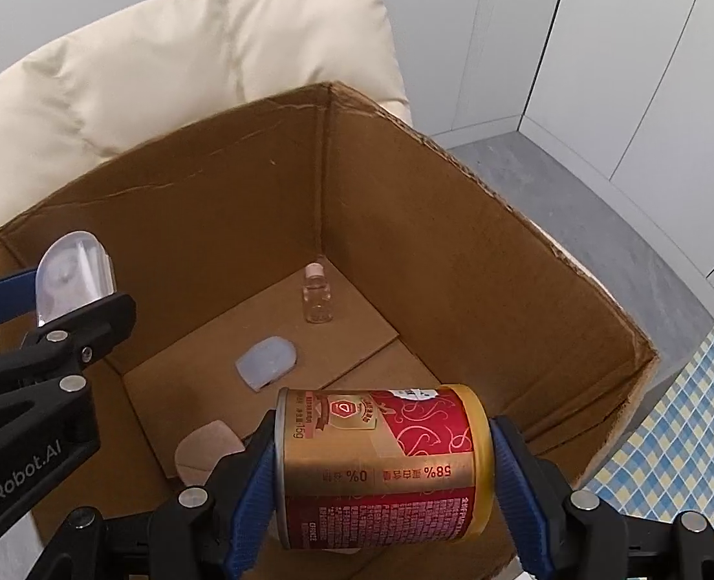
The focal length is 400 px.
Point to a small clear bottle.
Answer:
(317, 295)

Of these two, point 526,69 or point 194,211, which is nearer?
point 194,211

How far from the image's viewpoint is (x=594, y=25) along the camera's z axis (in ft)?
2.93

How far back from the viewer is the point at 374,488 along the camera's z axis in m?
0.10

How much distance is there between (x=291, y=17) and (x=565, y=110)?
47.48 inches

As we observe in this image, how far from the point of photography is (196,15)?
30.1 cm

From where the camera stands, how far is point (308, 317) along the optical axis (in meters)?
0.40

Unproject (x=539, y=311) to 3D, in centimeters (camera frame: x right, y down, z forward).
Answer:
(11.1, 1.2, 22.6)

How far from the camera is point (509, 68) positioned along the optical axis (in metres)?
1.12

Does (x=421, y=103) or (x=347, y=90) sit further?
(x=421, y=103)

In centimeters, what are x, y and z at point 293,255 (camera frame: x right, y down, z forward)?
(-6.7, -3.7, 42.3)

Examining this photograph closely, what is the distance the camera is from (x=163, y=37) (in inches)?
11.54

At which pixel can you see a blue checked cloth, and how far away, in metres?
(707, 493), 0.255 metres

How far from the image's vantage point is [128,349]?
1.130 feet

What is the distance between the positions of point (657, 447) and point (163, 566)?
0.42 metres

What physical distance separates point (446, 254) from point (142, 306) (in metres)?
0.27

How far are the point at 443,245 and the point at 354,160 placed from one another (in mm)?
104

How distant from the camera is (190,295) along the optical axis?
361 mm

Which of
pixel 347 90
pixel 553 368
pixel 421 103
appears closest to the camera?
pixel 553 368
